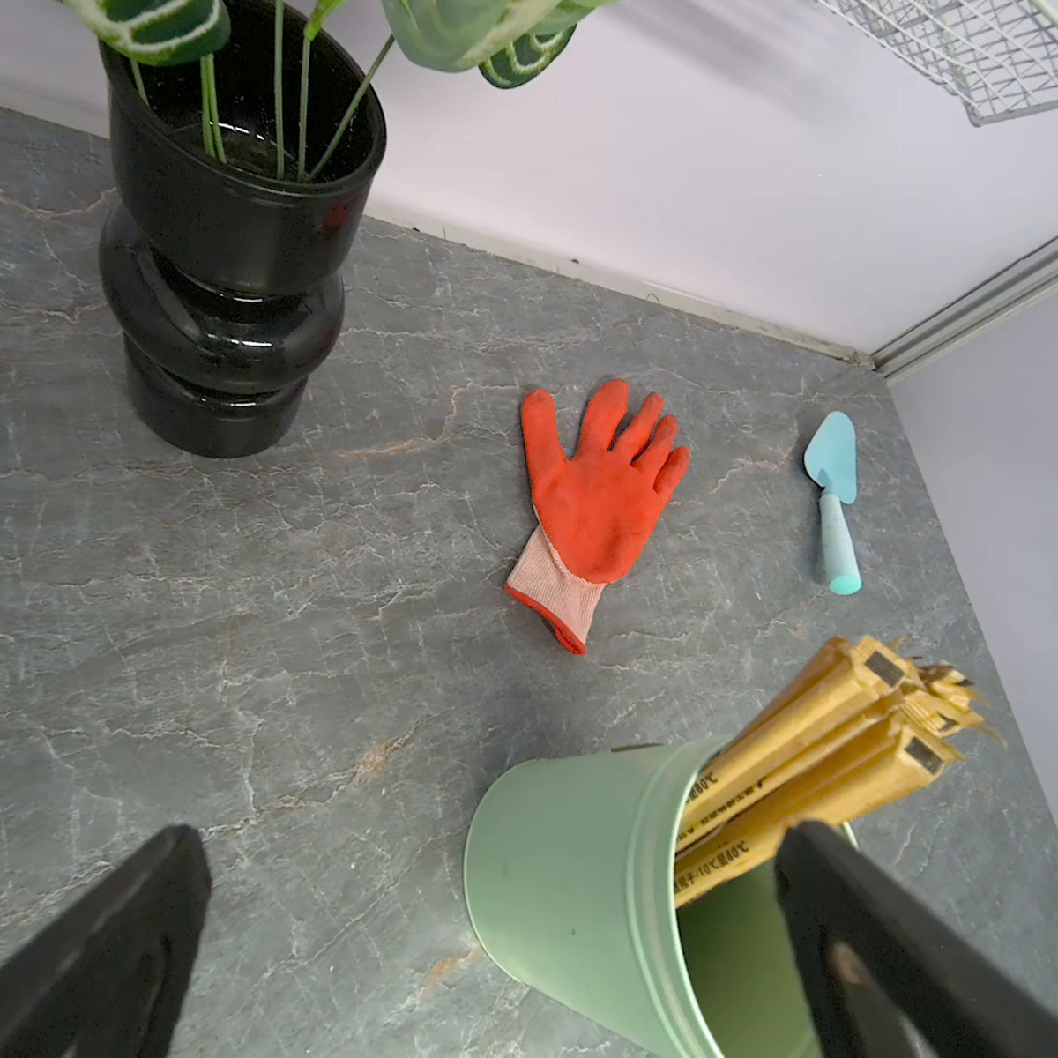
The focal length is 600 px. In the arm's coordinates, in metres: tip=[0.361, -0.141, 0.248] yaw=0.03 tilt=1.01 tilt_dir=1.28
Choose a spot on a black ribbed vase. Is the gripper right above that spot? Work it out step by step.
Black ribbed vase: pixel (223, 248)
Where the gripper would land: (258, 846)
Gap right in the image ≈ -0.064 m
Gap up in the image ≈ 0.178 m
Image right, in the arm's axes = (cos(yaw), sin(yaw)) = (cos(0.03), sin(0.03)) = (1.000, 0.030)
Image up, in the arm's axes = (-sin(yaw), cos(yaw)) = (-0.030, 1.000)
Move = gap right × image right + gap up × image up = -0.064 × (1.000, 0.030) + 0.178 × (-0.030, 1.000) = (-0.069, 0.176) m
Target = tip + move = (0.361, -0.141) + (-0.069, 0.176) = (0.292, 0.035) m
Distance to move = √((-0.069)² + 0.176²) = 0.189 m
Lined up (within 0.02 m)? 0.189 ≥ 0.02, so no
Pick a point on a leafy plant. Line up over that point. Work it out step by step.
Leafy plant: pixel (505, 38)
Where the gripper would land: (258, 846)
Gap right in the image ≈ 0.000 m
Gap up in the image ≈ 0.198 m
Image right, in the arm's axes = (cos(yaw), sin(yaw)) = (cos(0.03), sin(0.03)) = (1.000, 0.030)
Image up, in the arm's axes = (-sin(yaw), cos(yaw)) = (-0.030, 1.000)
Move = gap right × image right + gap up × image up = 0.000 × (1.000, 0.030) + 0.198 × (-0.030, 1.000) = (-0.006, 0.198) m
Target = tip + move = (0.361, -0.141) + (-0.006, 0.198) = (0.355, 0.057) m
Distance to move = √((-0.006)² + 0.198²) = 0.198 m
Lined up to begin with (within 0.02 m)? 0.198 ≥ 0.02, so no
